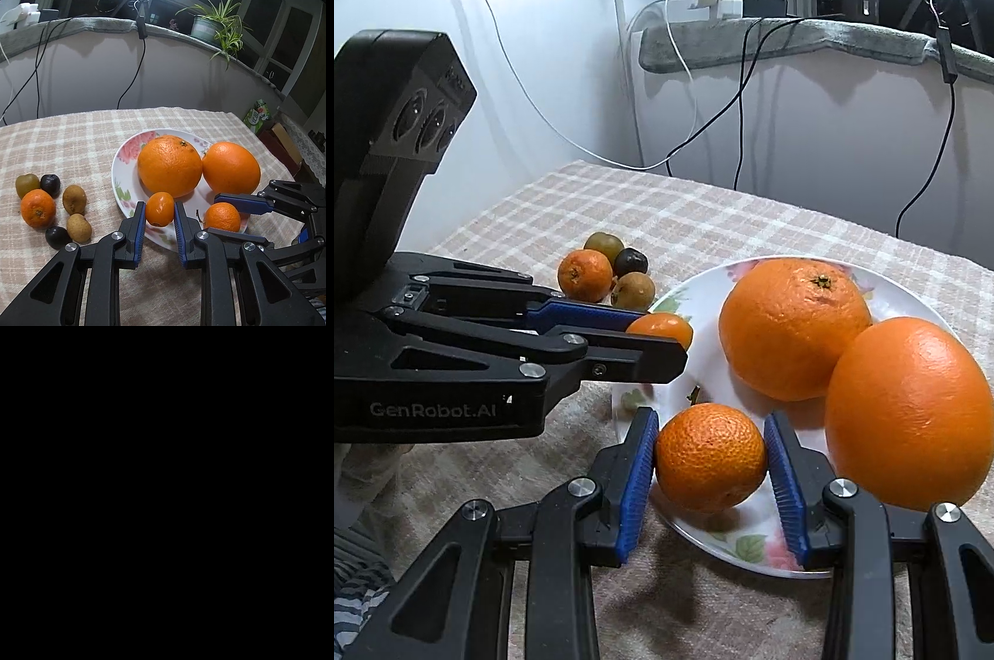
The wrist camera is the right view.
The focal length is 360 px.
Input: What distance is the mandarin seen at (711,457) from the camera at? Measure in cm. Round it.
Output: 10
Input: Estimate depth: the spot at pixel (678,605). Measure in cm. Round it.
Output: 11
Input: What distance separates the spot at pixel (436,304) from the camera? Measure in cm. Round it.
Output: 12
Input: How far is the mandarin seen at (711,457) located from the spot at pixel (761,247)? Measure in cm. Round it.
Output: 22
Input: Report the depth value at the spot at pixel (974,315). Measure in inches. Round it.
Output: 7
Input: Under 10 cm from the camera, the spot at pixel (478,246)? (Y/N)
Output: N.
